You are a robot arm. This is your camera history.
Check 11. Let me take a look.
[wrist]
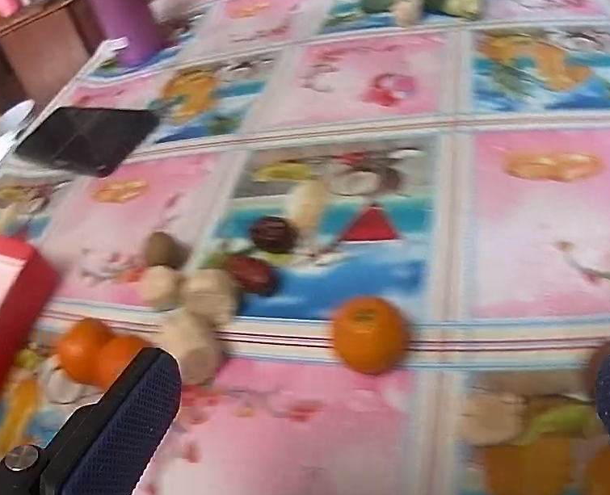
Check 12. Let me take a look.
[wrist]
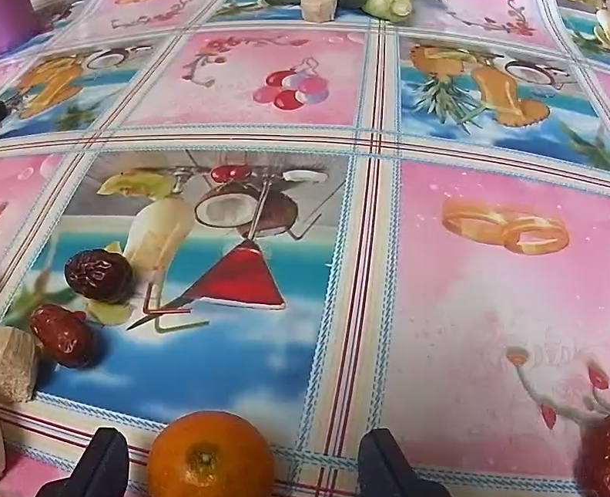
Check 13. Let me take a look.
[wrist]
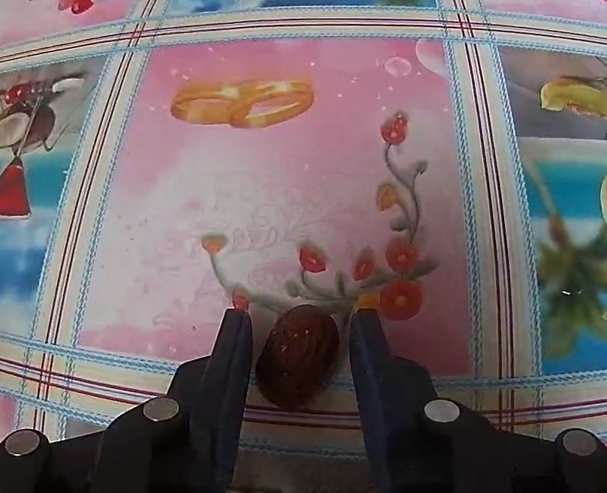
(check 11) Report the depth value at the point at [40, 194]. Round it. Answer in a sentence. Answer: From the lens, the point at [40, 194] is about 40 centimeters away.
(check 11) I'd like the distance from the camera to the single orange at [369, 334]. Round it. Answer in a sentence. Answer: Along the camera's viewing axis, the single orange at [369, 334] is 18 centimeters out.
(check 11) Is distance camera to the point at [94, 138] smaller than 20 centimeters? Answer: No.
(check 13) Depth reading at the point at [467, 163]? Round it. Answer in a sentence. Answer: The point at [467, 163] is at a depth of 15 centimeters.
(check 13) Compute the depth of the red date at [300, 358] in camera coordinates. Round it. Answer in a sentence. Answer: Seen from the camera, the red date at [300, 358] lies at a depth of 12 centimeters.
